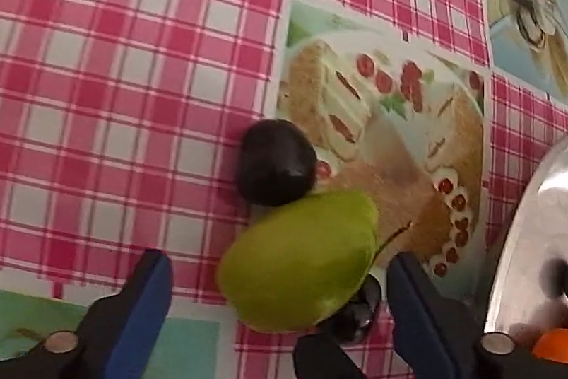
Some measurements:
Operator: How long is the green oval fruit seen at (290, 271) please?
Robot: 5.1 cm
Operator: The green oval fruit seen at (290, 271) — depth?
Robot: 11.6 cm
